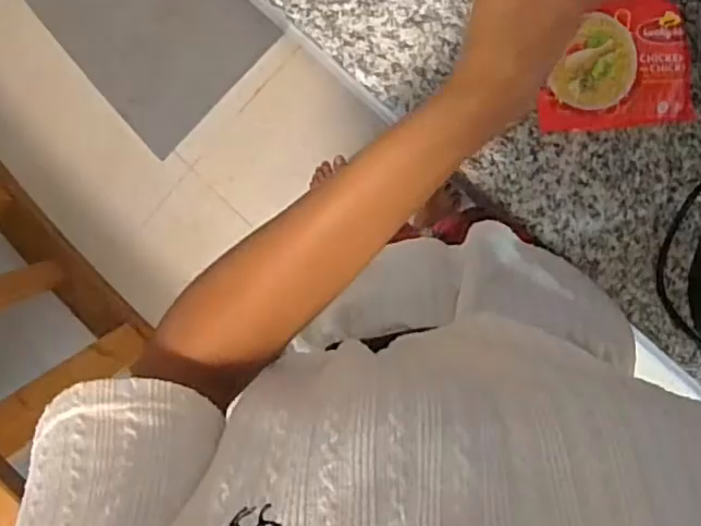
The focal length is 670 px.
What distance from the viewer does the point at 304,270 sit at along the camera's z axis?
0.327 meters

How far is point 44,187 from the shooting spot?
1.341 m

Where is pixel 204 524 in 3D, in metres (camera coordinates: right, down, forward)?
(-0.056, 0.100, 0.235)

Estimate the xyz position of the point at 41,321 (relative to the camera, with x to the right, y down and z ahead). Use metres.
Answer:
(-0.632, 0.142, 1.274)

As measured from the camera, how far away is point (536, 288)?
1.492ft

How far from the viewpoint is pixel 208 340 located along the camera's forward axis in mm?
336

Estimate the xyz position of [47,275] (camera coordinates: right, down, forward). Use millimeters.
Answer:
(-623, 48, 1283)

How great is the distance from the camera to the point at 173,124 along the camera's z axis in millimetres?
1302

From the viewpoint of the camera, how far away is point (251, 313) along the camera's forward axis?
0.334 meters

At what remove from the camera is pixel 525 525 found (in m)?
0.225

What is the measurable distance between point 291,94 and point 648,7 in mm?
895

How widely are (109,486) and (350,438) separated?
0.332ft

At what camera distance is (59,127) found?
132.7cm

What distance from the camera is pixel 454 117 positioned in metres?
0.295
